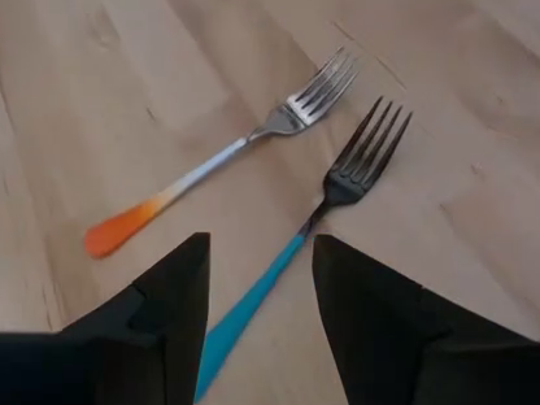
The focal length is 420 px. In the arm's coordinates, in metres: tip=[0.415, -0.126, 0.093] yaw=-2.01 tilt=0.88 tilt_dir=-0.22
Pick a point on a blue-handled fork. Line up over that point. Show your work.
Blue-handled fork: pixel (270, 278)
Going straight down, the gripper lands at: (307, 323)
Error right in the image ≈ -0.015 m
Error up in the image ≈ 0.021 m
Image right, in the arm's axes = (cos(yaw), sin(yaw)) = (cos(-2.01), sin(-2.01)) = (-0.425, -0.905)
Image up, in the arm's axes = (-sin(yaw), cos(yaw)) = (0.905, -0.425)
Move = error right × image right + error up × image up = -0.015 × (-0.425, -0.905) + 0.021 × (0.905, -0.425) = (0.025, 0.005) m
Goal = tip + move = (0.415, -0.126) + (0.025, 0.005) = (0.440, -0.121) m
Length of the move = √(0.025² + 0.005²) = 0.025 m
Lined up before the move (within 0.02 m)? 0.025 ≥ 0.02, so no
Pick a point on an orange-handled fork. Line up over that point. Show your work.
Orange-handled fork: pixel (192, 179)
Going straight down, the gripper lands at: (307, 323)
Error right in the image ≈ -0.053 m
Error up in the image ≈ 0.076 m
Image right, in the arm's axes = (cos(yaw), sin(yaw)) = (cos(-2.01), sin(-2.01)) = (-0.425, -0.905)
Image up, in the arm's axes = (-sin(yaw), cos(yaw)) = (0.905, -0.425)
Move = error right × image right + error up × image up = -0.053 × (-0.425, -0.905) + 0.076 × (0.905, -0.425) = (0.091, 0.016) m
Goal = tip + move = (0.415, -0.126) + (0.091, 0.016) = (0.506, -0.110) m
Length of the move = √(0.091² + 0.016²) = 0.092 m
Lined up before the move (within 0.02 m)? 0.092 ≥ 0.02, so no
